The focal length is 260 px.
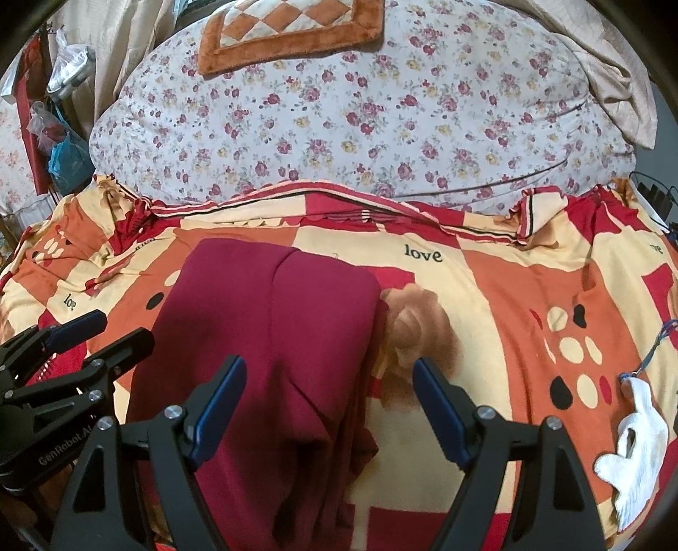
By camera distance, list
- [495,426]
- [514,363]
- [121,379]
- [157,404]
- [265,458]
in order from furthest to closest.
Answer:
[121,379] → [514,363] → [157,404] → [265,458] → [495,426]

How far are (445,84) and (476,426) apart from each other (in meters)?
0.522

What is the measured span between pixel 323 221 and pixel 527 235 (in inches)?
13.53

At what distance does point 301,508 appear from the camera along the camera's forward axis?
0.102 meters

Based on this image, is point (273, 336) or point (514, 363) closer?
point (273, 336)

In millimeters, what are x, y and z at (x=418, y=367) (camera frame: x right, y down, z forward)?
(40, 34, 105)

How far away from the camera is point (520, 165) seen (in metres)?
0.333

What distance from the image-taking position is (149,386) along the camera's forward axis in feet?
0.494

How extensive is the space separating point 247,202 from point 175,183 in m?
0.212

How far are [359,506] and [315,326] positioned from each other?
5.42 inches

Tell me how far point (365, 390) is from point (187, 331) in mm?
147

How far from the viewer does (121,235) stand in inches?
17.92

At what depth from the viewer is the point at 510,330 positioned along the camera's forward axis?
0.217 metres

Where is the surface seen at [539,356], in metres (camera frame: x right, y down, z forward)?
(0.209, 0.066, 0.186)

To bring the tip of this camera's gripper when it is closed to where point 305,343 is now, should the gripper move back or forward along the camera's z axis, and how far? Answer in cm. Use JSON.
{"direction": "forward", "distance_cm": 2.9}

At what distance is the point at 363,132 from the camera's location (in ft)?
1.271

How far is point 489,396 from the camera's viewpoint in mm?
178

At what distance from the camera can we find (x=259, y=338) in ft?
0.553

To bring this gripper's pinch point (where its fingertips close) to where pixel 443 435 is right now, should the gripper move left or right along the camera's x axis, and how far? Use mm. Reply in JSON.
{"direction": "right", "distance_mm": 40}

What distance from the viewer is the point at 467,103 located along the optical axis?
13.15 inches

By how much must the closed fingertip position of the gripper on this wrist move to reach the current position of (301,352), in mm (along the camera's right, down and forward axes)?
(-17, 1, 25)

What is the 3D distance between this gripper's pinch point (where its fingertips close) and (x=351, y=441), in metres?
0.068

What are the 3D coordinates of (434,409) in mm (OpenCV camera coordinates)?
(40, 45, 85)

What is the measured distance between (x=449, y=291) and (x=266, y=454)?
249 millimetres

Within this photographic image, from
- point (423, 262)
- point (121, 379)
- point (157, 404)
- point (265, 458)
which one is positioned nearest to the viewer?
point (265, 458)

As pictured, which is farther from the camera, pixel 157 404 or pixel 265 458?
pixel 157 404

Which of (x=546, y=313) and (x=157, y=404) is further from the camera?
(x=546, y=313)
